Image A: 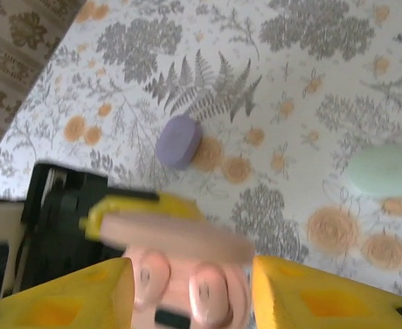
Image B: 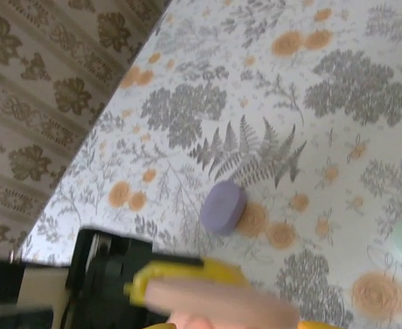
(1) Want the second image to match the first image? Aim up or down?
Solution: down
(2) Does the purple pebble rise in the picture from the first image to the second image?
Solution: no
